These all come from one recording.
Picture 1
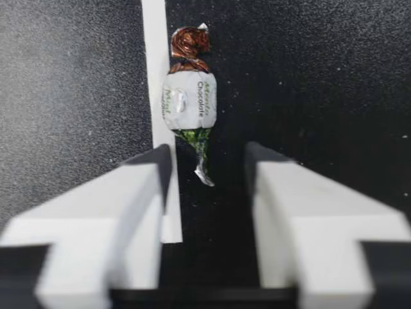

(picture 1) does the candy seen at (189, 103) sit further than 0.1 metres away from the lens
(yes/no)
Yes.

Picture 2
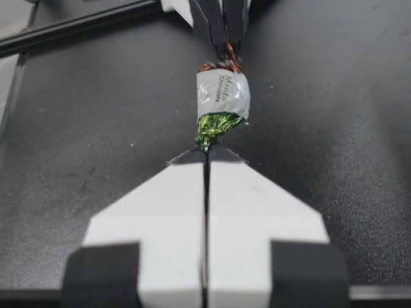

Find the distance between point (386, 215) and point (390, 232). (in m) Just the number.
0.016

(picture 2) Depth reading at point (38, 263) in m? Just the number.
0.414

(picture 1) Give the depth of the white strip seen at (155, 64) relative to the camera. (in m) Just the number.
0.161

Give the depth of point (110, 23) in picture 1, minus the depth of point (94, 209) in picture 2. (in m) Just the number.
-0.274

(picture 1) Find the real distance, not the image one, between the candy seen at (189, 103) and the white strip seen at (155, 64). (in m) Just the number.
0.030

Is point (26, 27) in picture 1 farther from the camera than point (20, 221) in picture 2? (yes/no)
No.

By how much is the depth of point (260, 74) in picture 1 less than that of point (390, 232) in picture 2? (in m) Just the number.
0.189

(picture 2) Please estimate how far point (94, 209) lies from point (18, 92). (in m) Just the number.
0.251

